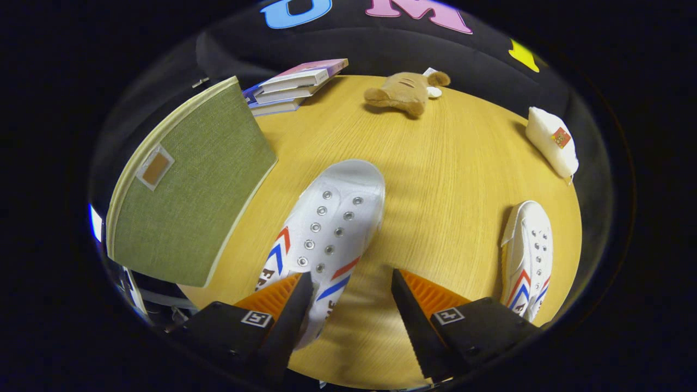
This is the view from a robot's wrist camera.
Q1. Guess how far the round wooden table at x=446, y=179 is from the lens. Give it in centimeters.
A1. 22.1 centimeters

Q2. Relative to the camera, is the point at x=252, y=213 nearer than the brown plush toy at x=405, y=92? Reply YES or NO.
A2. YES

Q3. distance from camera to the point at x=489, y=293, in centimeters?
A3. 13.5 centimeters

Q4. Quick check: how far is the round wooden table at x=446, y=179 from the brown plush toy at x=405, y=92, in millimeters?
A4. 213 millimeters

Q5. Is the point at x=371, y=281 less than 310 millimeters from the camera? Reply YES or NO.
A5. YES

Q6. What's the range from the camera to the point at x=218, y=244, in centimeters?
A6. 18.6 centimeters

